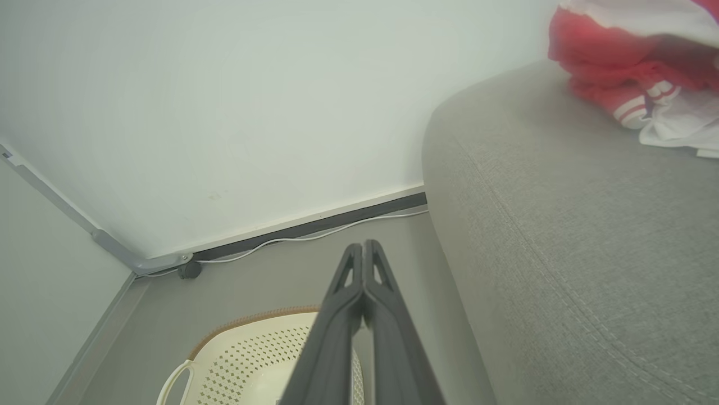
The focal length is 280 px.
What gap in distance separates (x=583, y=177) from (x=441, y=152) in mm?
210

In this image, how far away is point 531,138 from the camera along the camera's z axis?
0.291 meters

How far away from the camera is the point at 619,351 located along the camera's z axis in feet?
0.513

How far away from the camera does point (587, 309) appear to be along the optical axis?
17.7 cm

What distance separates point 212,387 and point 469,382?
1.474 feet

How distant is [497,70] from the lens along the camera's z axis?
0.594m

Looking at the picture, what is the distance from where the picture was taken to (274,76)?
58.4 cm

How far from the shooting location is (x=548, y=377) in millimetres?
195

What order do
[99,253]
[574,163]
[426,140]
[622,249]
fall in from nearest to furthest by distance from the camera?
[622,249] < [574,163] < [426,140] < [99,253]

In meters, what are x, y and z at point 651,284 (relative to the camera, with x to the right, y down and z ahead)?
(0.179, 0.038, 0.160)

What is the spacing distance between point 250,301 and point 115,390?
0.392 metres

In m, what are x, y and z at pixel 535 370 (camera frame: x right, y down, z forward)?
(0.136, 0.113, 0.208)

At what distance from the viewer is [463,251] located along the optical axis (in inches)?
13.83

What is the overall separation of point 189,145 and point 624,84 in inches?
31.24

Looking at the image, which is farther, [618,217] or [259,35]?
[259,35]

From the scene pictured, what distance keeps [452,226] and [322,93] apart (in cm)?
42.7

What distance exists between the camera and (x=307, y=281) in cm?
74.0

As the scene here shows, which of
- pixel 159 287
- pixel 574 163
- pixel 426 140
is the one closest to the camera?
pixel 574 163

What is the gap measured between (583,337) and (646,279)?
0.052 meters

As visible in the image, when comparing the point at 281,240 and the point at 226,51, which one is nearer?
the point at 226,51

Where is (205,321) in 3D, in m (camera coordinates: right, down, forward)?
(-0.418, 0.267, 0.748)

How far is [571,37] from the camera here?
0.727 ft

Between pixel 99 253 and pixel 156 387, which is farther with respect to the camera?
pixel 99 253
